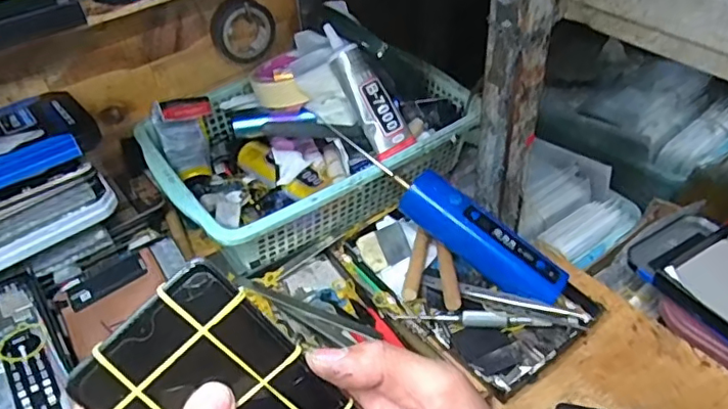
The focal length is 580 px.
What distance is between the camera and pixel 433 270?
44.9cm

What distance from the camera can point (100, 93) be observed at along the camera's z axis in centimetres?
48.5

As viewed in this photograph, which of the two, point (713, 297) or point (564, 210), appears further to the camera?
point (564, 210)

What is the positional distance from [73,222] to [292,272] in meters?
0.168

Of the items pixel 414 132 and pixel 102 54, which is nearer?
pixel 102 54

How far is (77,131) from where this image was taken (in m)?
0.404

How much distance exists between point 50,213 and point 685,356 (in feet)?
1.502

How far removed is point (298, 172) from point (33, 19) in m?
0.222

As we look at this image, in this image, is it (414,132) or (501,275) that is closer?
(501,275)

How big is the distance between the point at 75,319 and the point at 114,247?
0.093 metres

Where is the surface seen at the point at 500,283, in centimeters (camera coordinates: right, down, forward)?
(10.0, 5.8, 42.9)

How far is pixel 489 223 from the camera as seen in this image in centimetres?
42.6

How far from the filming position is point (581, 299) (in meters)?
0.427

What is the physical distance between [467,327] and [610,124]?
399mm

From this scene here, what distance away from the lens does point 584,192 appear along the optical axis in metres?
0.663

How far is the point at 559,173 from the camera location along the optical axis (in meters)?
0.662

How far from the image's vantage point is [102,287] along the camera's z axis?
1.375ft

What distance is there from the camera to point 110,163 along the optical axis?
21.14 inches

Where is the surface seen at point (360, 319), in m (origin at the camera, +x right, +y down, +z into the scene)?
(-0.003, 0.085, 0.431)

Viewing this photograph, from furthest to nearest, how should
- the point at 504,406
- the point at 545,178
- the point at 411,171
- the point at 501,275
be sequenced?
the point at 545,178
the point at 411,171
the point at 501,275
the point at 504,406

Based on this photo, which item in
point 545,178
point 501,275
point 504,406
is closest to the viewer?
point 504,406

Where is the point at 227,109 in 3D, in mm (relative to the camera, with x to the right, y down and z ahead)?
(-128, -89, 548)

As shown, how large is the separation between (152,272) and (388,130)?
0.217 metres
